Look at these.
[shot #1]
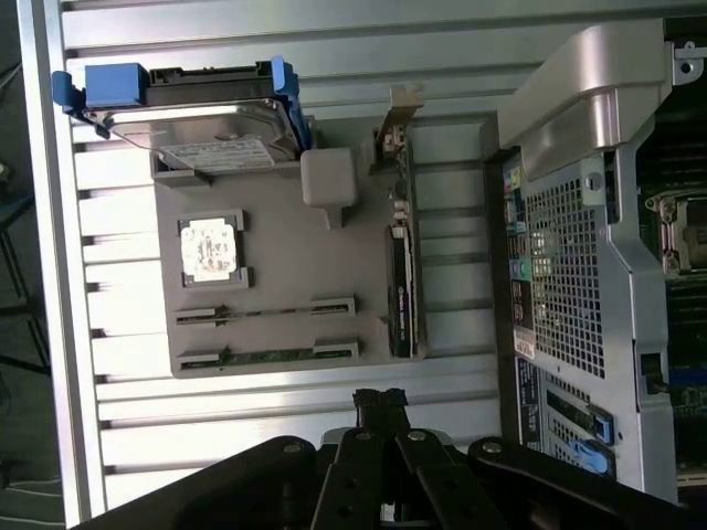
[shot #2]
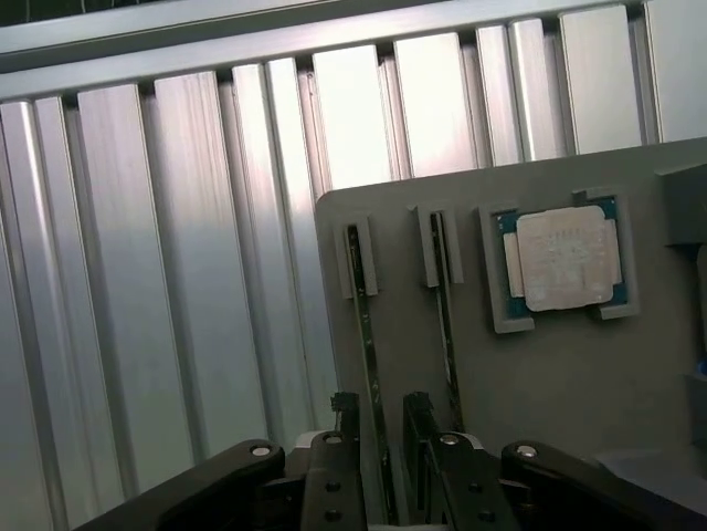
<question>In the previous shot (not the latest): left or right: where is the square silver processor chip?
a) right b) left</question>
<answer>b)</answer>
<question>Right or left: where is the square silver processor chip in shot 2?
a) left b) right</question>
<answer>b)</answer>
